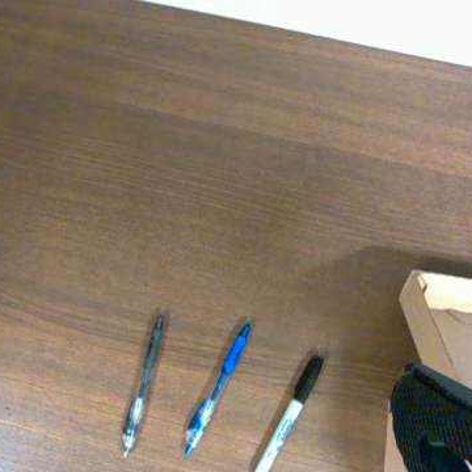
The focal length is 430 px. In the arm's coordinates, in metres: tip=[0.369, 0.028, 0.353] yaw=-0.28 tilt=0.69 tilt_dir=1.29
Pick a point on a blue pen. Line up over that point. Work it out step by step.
Blue pen: at (202, 414)
Spot straight below the gripper: (192, 350)
Error right in the image ≈ 0.011 m
Error up in the image ≈ -0.063 m
Image right, in the arm's axes = (cos(yaw), sin(yaw)) = (cos(-0.28), sin(-0.28)) = (0.961, -0.276)
Image up, in the arm's axes = (-sin(yaw), cos(yaw)) = (0.276, 0.961)
Move = error right × image right + error up × image up = 0.011 × (0.961, -0.276) + (-0.063) × (0.276, 0.961) = (-0.007, -0.064) m
New position = tip + move = (0.369, 0.028) + (-0.007, -0.064) = (0.362, -0.036) m
Length of the move = √((-0.007)² + (-0.064)²) = 0.064 m
Lined up to begin with (within 0.02 m)? 0.064 ≥ 0.02, so no
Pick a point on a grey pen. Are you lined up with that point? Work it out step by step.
Grey pen: at (138, 401)
Spot straight below the gripper: (192, 350)
Error right in the image ≈ -0.055 m
Error up in the image ≈ -0.052 m
Image right, in the arm's axes = (cos(yaw), sin(yaw)) = (cos(-0.28), sin(-0.28)) = (0.961, -0.276)
Image up, in the arm's axes = (-sin(yaw), cos(yaw)) = (0.276, 0.961)
Move = error right × image right + error up × image up = -0.055 × (0.961, -0.276) + (-0.052) × (0.276, 0.961) = (-0.067, -0.035) m
New position = tip + move = (0.369, 0.028) + (-0.067, -0.035) = (0.302, -0.007) m
Length of the move = √((-0.067)² + (-0.035)²) = 0.076 m
Lined up (within 0.02 m)? 0.076 ≥ 0.02, so no
